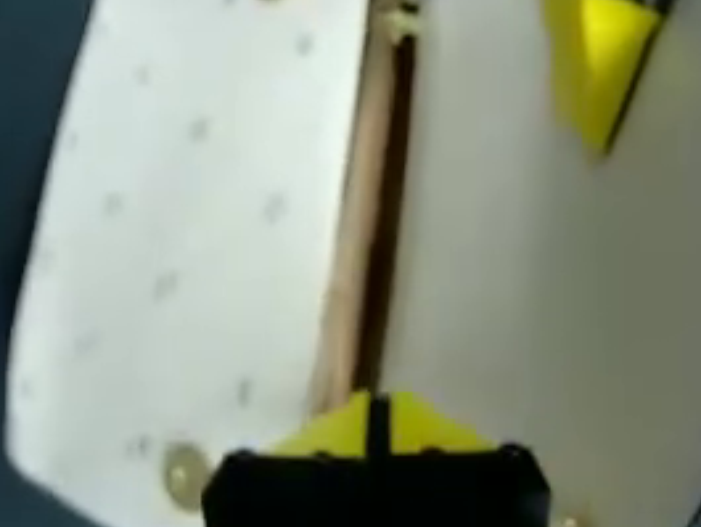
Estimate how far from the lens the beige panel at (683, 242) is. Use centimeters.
Around 9.1 cm
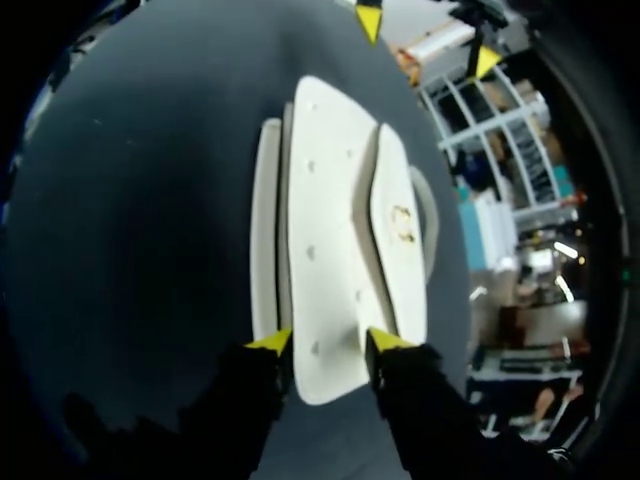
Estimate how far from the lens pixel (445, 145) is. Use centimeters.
Around 244.4 cm
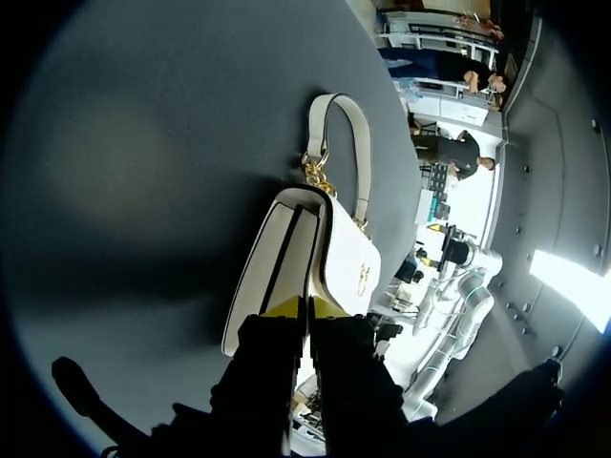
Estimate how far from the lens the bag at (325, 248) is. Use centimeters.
Around 12.1 cm
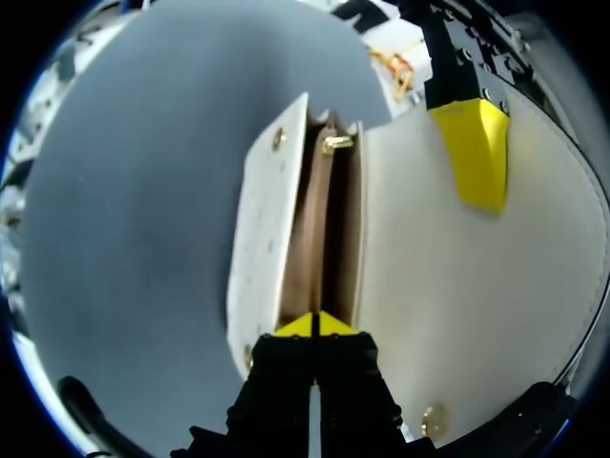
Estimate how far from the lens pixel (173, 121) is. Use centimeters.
Around 16.4 cm
